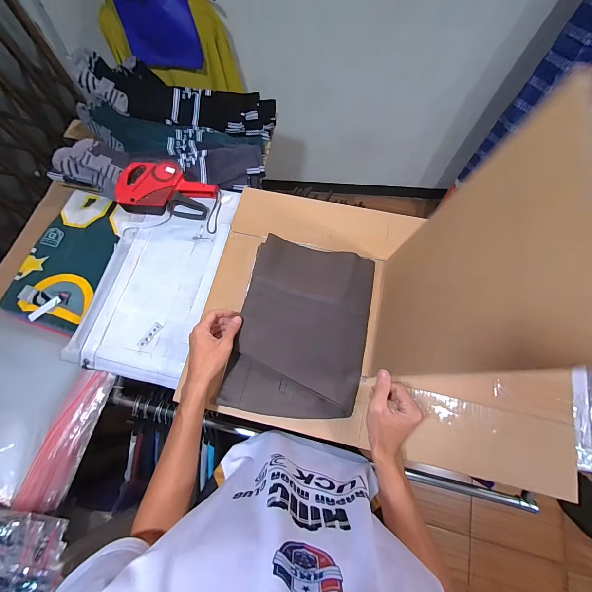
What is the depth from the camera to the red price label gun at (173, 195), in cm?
70.7
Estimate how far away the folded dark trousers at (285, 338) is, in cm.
58.0
